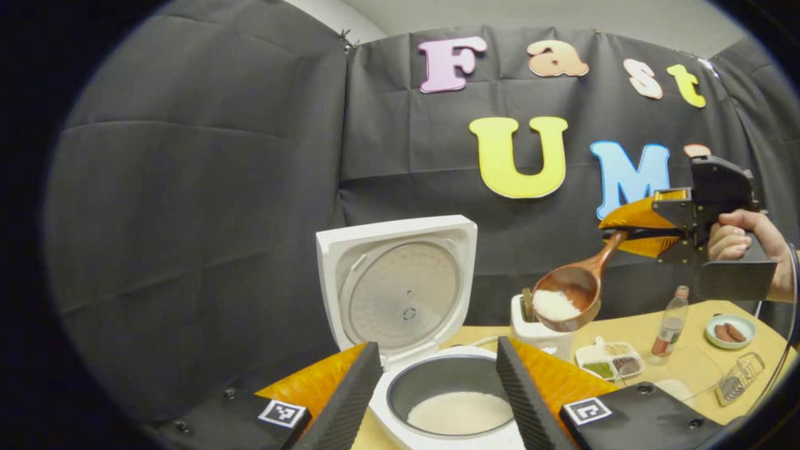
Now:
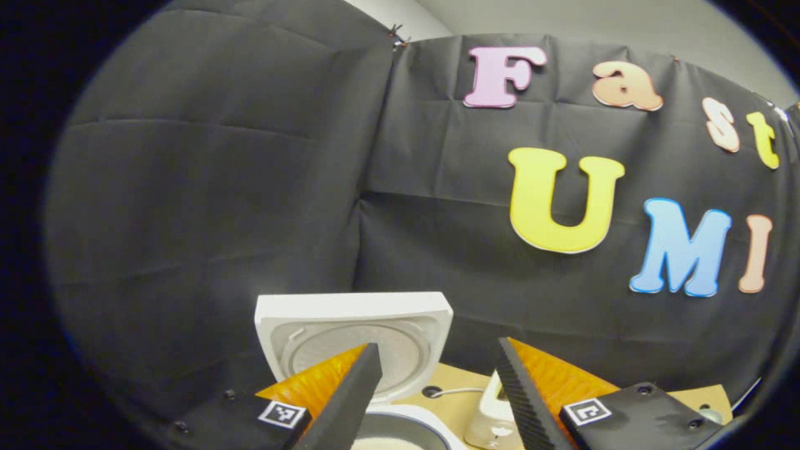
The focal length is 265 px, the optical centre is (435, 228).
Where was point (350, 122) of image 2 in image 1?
[319, 118]
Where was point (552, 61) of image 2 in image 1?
[492, 46]
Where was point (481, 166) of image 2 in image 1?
[447, 139]
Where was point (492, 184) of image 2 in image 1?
[459, 153]
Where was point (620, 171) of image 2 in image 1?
[564, 125]
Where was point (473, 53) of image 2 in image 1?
[422, 47]
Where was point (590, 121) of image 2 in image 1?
[531, 91]
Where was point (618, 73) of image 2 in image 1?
[548, 49]
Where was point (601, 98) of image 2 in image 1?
[537, 71]
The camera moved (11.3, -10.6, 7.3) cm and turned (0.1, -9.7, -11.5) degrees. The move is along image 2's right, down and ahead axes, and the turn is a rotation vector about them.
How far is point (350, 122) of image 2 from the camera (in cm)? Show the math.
Same point in image 1: (319, 118)
Lens distortion: too large to triangulate
Depth by eye ≈ 82.6 cm
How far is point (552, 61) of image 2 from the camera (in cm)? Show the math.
Same point in image 1: (492, 46)
Lens distortion: too large to triangulate
Depth by eye ≈ 68.9 cm
